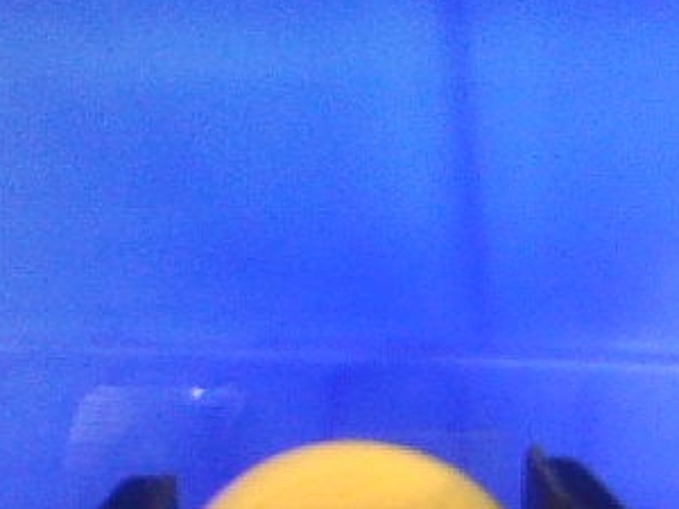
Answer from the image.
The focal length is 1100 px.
The camera is separated from the spot at pixel [93, 150] by 149 mm.
The camera is separated from the spot at pixel [195, 505] by 189 mm.
The camera is separated from the spot at pixel [55, 220] by 167 mm.
The camera is separated from the spot at pixel [121, 437] by 198 mm.
The camera is separated from the spot at pixel [664, 360] by 186 mm.
The camera is separated from the spot at pixel [277, 320] by 189 mm.
The range from the camera to the spot at pixel [179, 449] is 195 mm.
The segment joining the spot at pixel [277, 320] and the spot at pixel [93, 150] has a length of 52 mm.
